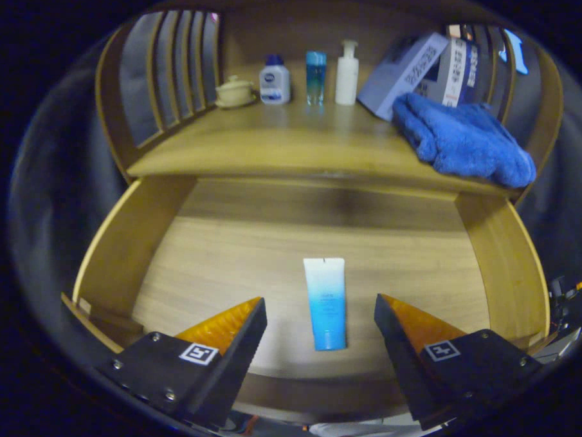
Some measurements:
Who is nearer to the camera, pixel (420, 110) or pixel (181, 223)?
The closer one is pixel (420, 110).

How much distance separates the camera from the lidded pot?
It's roughly 13.5in from the lens.

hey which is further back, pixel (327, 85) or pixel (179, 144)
I'd go with pixel (327, 85).

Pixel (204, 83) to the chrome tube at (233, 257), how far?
I can't answer that: there isn't a chrome tube in the photo.

